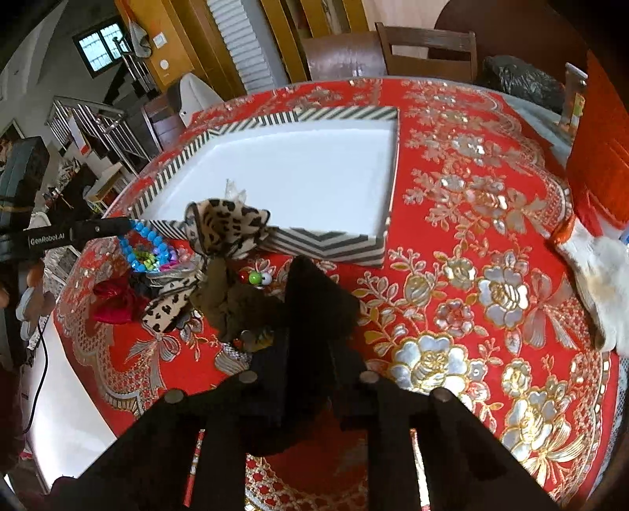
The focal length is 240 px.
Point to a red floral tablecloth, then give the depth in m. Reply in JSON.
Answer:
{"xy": [472, 236], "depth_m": 0.163}

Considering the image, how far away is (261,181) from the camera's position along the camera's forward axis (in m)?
0.271

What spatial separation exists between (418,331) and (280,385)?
0.103 meters

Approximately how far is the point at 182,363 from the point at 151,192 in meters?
0.267

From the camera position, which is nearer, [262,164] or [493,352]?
[493,352]

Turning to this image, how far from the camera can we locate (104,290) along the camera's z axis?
21.3 centimetres

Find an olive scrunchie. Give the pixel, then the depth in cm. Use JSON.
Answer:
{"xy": [232, 307], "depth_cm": 14.7}

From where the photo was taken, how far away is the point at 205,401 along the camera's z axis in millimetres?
67

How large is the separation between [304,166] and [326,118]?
10.0cm

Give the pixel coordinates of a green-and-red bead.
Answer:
(254, 278)

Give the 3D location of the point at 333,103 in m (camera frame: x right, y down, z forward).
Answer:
(0.057, -0.314, 0.378)

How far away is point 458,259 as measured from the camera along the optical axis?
156 millimetres

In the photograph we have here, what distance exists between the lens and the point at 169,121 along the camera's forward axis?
35.98 inches

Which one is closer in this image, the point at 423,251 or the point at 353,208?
the point at 423,251

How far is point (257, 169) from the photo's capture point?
290 mm

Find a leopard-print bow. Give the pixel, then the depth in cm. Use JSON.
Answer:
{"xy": [224, 228], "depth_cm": 13.5}

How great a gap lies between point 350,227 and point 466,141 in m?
0.224

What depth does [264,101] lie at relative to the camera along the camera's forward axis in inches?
19.57

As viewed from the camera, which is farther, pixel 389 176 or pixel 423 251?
pixel 389 176

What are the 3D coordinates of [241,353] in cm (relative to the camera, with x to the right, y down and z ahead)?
(-4.5, 6.0, 16.2)

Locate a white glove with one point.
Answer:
[602, 283]

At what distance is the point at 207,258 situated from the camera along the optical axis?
0.503 ft
